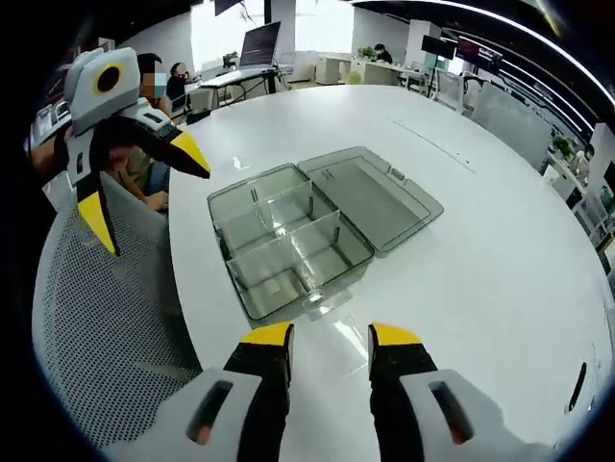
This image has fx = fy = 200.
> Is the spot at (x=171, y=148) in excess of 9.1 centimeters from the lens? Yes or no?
Yes.
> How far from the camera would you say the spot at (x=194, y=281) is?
19.3 centimeters.
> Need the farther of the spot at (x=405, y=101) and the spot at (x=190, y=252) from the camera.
The spot at (x=405, y=101).
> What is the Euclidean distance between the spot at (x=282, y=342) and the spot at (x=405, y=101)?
93.4 centimeters.
